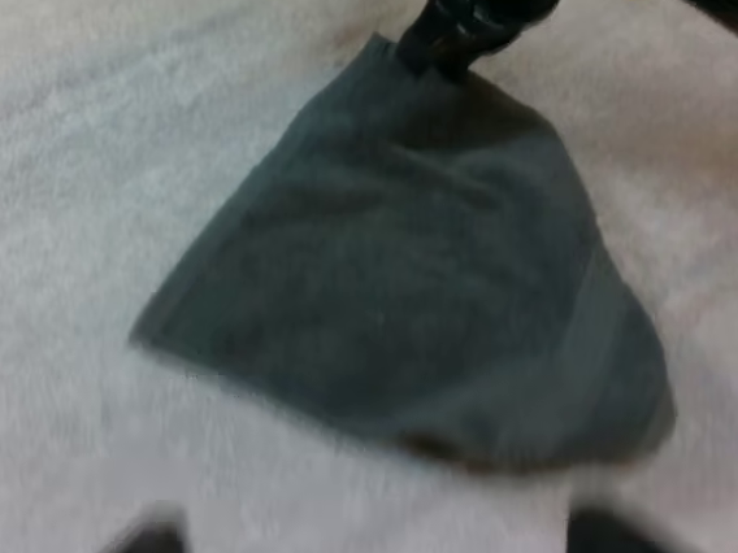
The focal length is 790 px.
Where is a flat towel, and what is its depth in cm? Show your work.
Pixel: (412, 297)
Opposite edges: (244, 182), (664, 366)
Size in pixels = √((664 - 244)² + (366 - 182)²) = 459 px
Actual size ≈ 23.2 cm
Depth = focal length × actual size / size in pixels = 790 × 23.2 / 459 = 39.9 cm
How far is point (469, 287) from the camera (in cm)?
41.6
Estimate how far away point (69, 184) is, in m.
0.408
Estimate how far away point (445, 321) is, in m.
0.403
